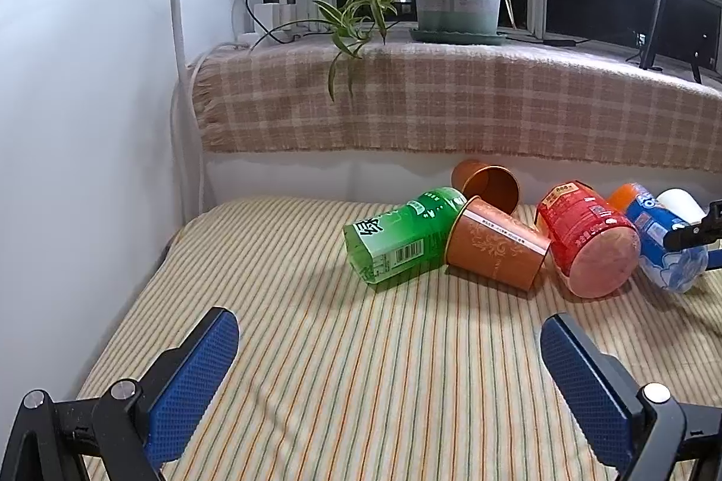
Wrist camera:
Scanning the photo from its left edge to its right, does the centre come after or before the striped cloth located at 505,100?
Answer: before
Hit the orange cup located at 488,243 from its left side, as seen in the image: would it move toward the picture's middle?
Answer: no
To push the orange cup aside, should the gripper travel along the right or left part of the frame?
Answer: right
